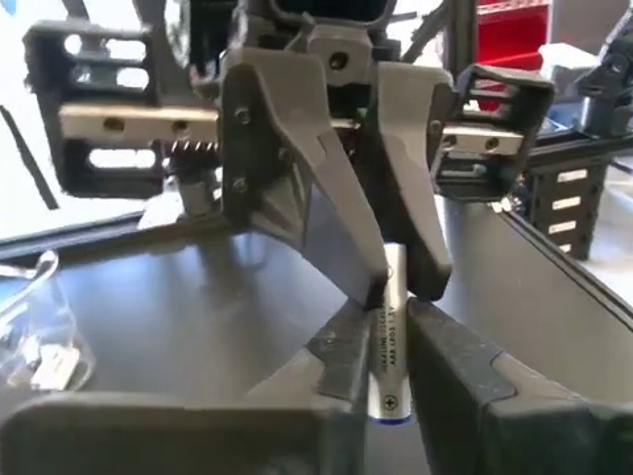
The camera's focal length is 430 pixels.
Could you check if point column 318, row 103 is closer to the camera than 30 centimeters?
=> yes
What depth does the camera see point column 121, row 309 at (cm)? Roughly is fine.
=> Its depth is about 46 centimeters.
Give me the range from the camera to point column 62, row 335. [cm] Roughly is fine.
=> That's 37 centimeters.
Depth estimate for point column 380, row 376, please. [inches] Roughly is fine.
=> It's about 4 inches away.
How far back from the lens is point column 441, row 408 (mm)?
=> That's 73 millimeters.
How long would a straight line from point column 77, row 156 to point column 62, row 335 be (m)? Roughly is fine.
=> They're about 0.29 meters apart.
